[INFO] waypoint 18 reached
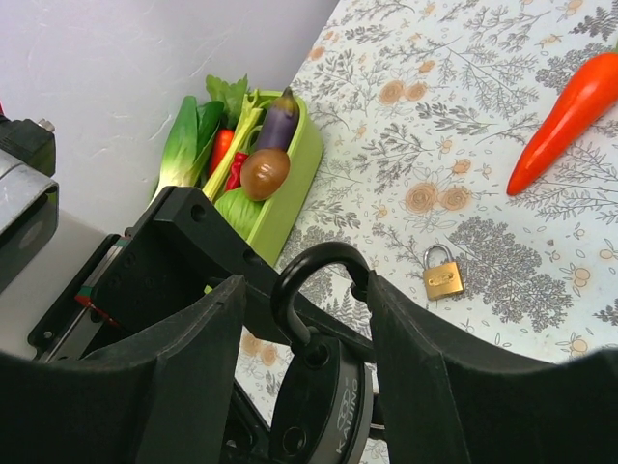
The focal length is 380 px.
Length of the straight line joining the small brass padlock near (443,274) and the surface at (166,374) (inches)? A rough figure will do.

approx. 14 in

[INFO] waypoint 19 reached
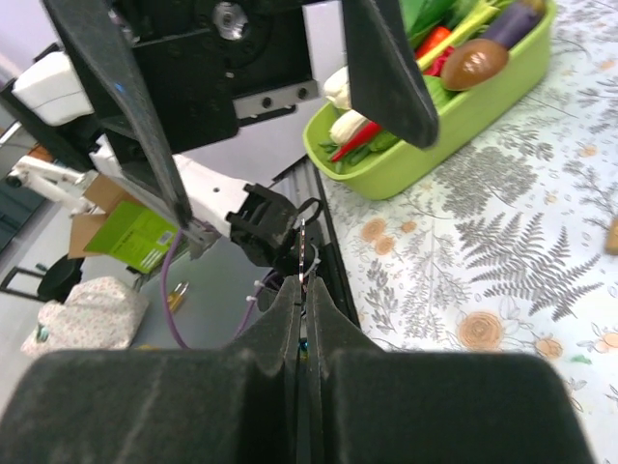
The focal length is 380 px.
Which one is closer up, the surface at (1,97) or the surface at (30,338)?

the surface at (1,97)

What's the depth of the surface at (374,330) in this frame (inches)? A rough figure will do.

approx. 17 in

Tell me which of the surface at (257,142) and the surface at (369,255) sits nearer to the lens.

the surface at (369,255)

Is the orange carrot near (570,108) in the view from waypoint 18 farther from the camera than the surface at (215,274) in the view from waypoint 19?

no

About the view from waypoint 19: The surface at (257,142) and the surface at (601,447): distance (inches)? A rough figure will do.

approx. 27 in

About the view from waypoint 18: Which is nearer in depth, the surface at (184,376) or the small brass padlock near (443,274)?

the surface at (184,376)

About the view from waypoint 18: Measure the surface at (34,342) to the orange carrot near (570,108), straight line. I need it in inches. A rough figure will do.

approx. 17 in

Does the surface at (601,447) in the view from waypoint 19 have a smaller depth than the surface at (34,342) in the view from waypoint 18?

no

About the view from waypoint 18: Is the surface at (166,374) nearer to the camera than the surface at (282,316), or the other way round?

the surface at (166,374)

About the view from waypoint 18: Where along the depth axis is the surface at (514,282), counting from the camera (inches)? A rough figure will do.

approx. 14 in

